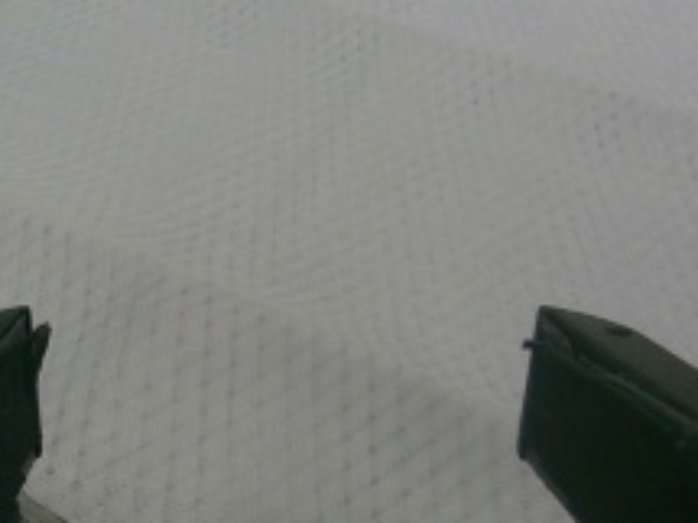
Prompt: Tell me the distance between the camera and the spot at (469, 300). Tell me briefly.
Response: Looks like 8.1 inches.

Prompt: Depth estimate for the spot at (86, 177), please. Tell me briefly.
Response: 8.6 inches.

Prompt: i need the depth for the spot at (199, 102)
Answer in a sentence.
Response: Its depth is about 9.9 inches.

